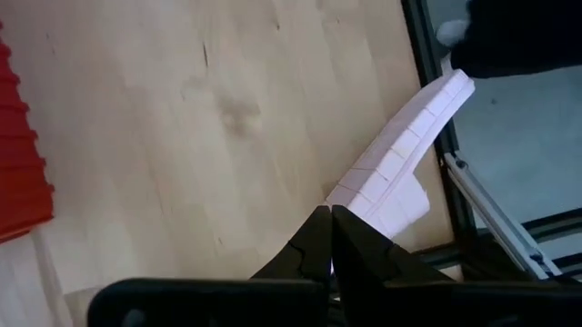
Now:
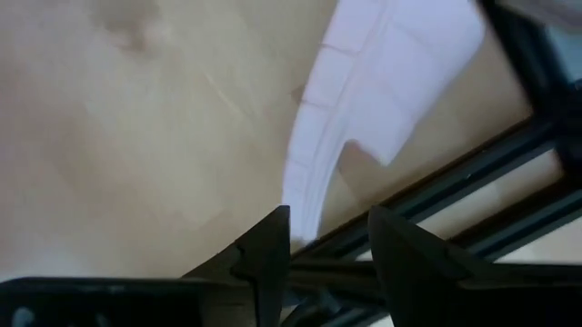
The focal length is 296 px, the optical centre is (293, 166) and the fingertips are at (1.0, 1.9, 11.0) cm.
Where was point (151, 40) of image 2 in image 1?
[248, 127]
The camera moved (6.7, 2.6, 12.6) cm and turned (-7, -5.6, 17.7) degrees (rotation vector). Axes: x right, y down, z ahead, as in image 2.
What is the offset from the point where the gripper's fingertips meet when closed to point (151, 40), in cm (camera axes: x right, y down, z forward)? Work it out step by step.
Match in image 1: (248, 127)
Lens distortion: small
With the camera's turn undone = (248, 127) rotated by (7, 5.6, -17.7) degrees = (261, 102)
Disparity in x = 261 − 151 = 110 px
Pixels from centre = 261 − 293 = -32 px
Depth = (focal length × move right − pixels from centre × move ahead) ÷ disparity = (296 × 6.7 − (-32) × 12.6) ÷ 110 = (1983.2 − (-403.2)) ÷ 110 = 2386.4 ÷ 110 = 21.7 cm
Right of the camera ≈ -10.5 cm
Down from the camera ≈ -9.3 cm
From the fingertips = (right, down, depth) − fingertips = (-10.5, -9.3, 21.7) − (1.0, 1.9, 11.0) = (-11.5, -11.2, 10.7) cm
Would the fingertips close on that exact spot? no
